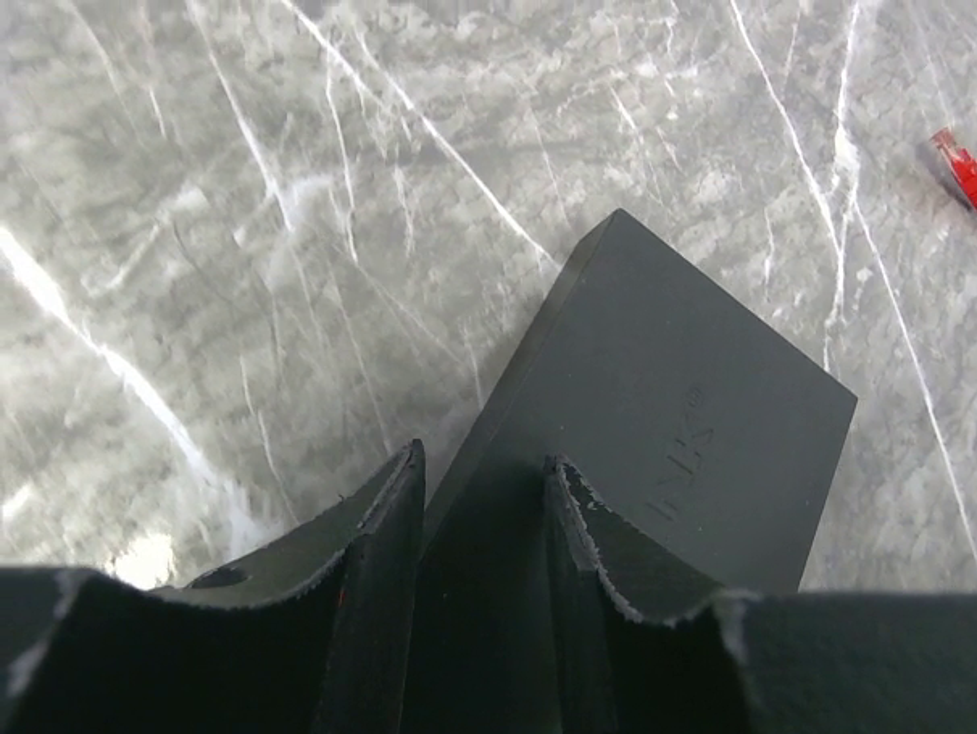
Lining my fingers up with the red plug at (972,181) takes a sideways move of 20.9 cm right.
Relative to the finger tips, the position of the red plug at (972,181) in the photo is higher.
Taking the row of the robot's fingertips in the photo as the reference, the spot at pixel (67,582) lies below it.
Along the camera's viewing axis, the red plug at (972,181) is 27.9 cm out.
